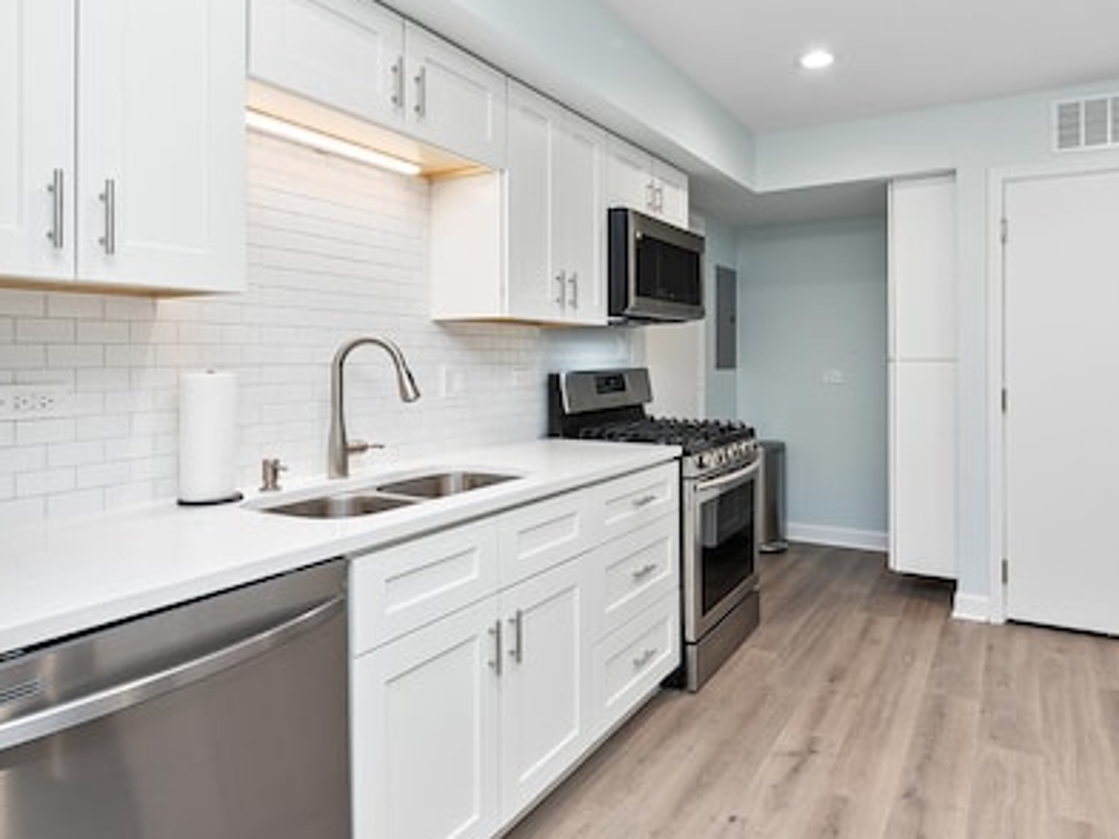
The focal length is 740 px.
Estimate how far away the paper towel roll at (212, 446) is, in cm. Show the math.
Edges: (209, 370), (208, 504)
Actual size ≈ 31.5 cm
Size in pixels = sqrt((209 - 208)^2 + (504 - 370)^2) = 134 px
Depth = focal length * actual size / size in pixels = 740 * 31.5 / 134 = 174.0 cm
